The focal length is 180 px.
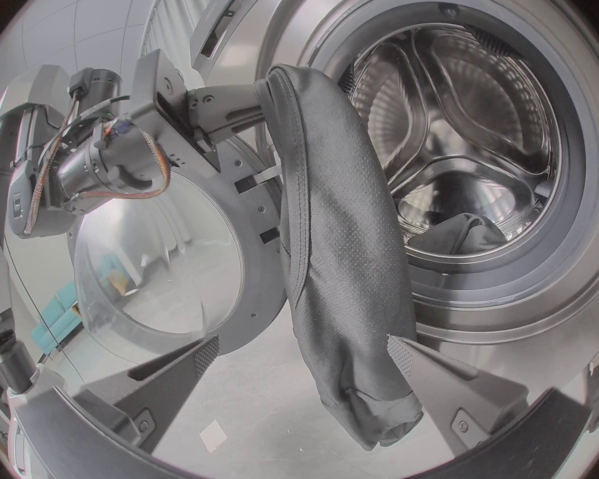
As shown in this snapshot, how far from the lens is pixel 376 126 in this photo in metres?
0.382

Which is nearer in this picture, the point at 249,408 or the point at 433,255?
the point at 433,255

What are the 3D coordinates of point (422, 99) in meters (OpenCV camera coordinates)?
(0.249, -0.288, 0.269)

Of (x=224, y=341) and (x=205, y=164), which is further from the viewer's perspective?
(x=224, y=341)

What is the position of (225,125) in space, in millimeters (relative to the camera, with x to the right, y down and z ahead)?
(-49, -77, 105)

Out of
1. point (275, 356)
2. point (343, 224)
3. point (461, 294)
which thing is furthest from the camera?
point (275, 356)

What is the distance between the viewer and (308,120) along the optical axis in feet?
0.294

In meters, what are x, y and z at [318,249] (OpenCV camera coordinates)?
(0.011, 0.006, 0.107)

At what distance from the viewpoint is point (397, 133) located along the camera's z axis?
1.152 ft

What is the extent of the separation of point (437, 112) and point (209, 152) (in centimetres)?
41.7

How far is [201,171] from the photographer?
0.456 ft

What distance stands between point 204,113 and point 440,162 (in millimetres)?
436

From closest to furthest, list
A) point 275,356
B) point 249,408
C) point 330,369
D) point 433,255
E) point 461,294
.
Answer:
point 330,369 < point 461,294 < point 433,255 < point 249,408 < point 275,356

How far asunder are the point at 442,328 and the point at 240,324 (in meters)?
0.318

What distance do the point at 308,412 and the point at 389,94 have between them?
0.776m

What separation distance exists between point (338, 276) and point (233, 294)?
218 mm

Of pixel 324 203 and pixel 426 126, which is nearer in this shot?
pixel 324 203

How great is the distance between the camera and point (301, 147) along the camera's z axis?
0.094 m

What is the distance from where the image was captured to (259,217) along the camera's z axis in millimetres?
239

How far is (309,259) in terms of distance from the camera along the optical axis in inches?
4.38

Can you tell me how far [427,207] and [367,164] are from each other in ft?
1.441

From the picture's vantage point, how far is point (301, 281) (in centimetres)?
11.7

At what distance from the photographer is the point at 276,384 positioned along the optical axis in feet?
1.402
